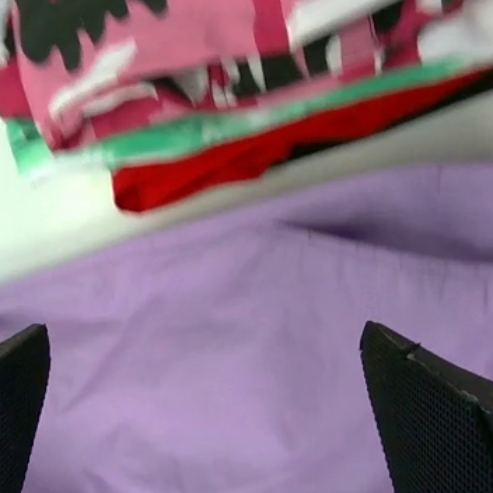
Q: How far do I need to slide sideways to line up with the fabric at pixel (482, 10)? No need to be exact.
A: That's 12 centimetres to the right.
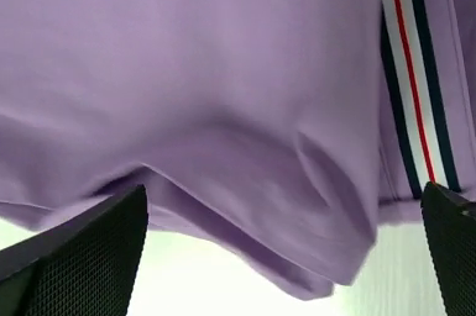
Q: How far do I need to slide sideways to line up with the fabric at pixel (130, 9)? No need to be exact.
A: That's 7 centimetres to the left.
